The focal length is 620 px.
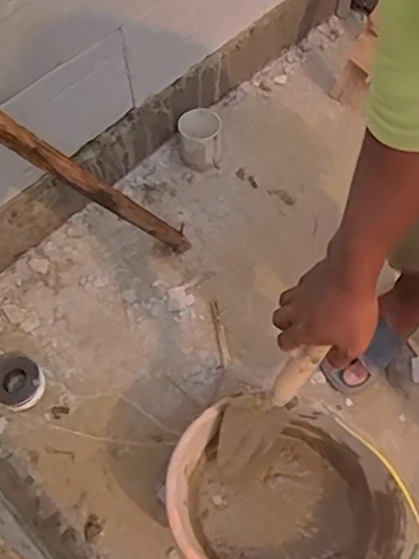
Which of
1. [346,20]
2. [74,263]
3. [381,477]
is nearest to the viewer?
[381,477]

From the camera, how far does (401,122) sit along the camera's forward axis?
17.96 inches

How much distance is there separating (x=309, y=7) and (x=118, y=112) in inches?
24.91

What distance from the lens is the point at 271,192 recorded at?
1.349 metres

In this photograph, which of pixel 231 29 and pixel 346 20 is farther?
pixel 346 20

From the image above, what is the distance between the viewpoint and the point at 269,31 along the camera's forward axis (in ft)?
4.701

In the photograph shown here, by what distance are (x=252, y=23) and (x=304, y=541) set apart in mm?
1058

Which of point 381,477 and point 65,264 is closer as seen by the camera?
point 381,477

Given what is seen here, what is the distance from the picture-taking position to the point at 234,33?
4.375 feet

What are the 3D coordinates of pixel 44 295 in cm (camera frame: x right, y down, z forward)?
(-32.5, 3.0, 123.4)

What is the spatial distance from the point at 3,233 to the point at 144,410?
16.72 inches

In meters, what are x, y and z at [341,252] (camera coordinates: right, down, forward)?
(0.127, -0.026, 0.584)

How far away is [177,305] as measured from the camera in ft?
4.001

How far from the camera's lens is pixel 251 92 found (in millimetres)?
1493

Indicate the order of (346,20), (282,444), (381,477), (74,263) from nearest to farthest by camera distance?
1. (381,477)
2. (282,444)
3. (74,263)
4. (346,20)

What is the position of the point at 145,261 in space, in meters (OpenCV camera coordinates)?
(-0.131, -0.039, 1.270)

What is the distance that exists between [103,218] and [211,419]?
0.583 m

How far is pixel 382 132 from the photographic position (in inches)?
18.50

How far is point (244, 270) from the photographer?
49.86 inches

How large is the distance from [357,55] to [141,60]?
0.519 metres

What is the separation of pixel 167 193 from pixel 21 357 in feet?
1.521

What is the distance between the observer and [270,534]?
943 millimetres

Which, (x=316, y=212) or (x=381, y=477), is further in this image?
(x=316, y=212)
